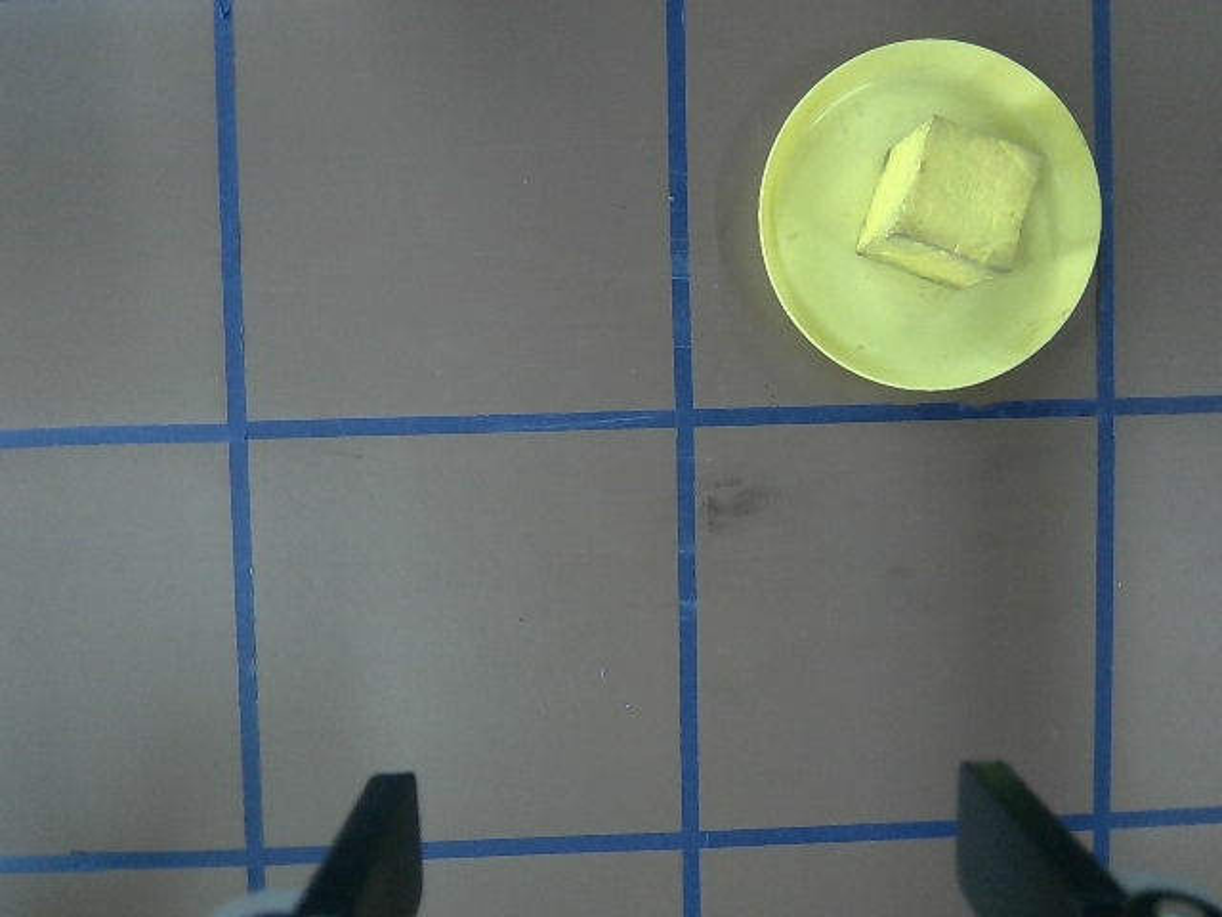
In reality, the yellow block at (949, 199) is 77mm wide.
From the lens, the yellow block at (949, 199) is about 420mm away.
